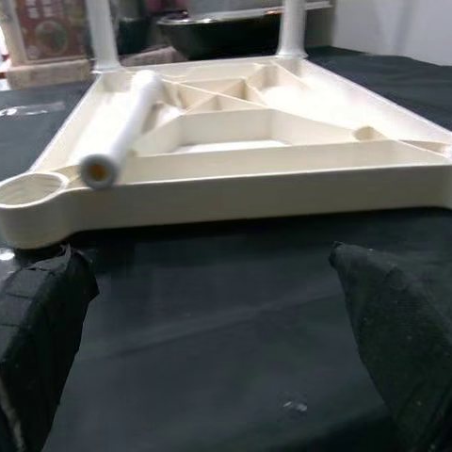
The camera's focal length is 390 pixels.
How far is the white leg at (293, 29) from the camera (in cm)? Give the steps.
Physical span ≈ 3.8 cm
Endpoints: (281, 29), (304, 29)
Apparent span = 304 − 281 = 23 px
Depth = focal length × physical span / apparent span = 390 × 3.8 / 23 = 64.4 cm
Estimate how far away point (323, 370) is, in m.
0.161
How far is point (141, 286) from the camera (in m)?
0.217
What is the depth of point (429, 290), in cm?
7.0
